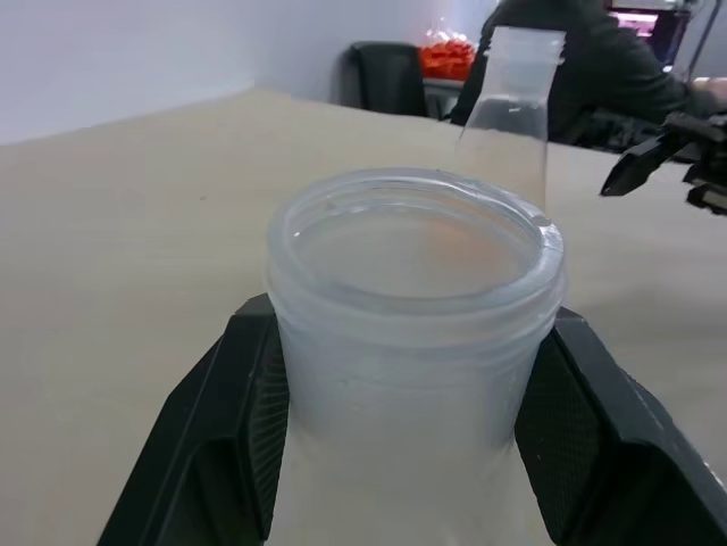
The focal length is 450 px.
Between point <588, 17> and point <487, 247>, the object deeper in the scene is point <588, 17>.
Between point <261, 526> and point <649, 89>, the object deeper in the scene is point <649, 89>.
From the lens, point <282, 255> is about 2.9 inches away.
